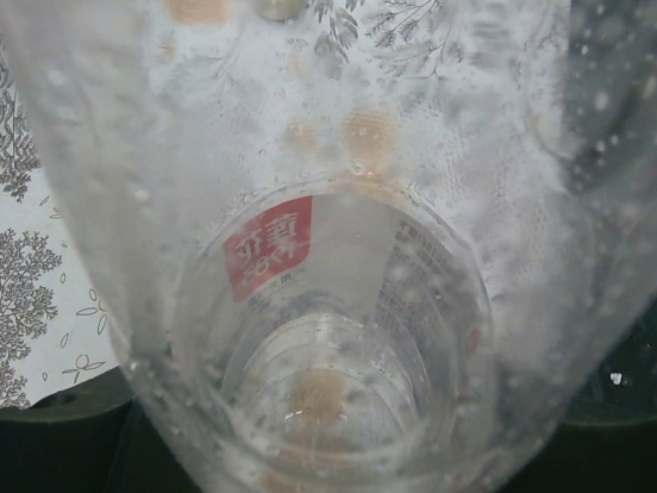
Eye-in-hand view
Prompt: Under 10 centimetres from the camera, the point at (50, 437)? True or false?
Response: true

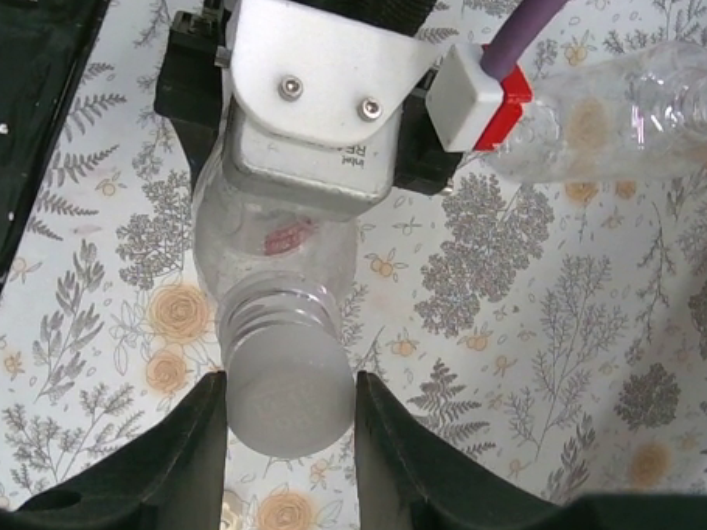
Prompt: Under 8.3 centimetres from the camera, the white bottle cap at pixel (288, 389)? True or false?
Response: false

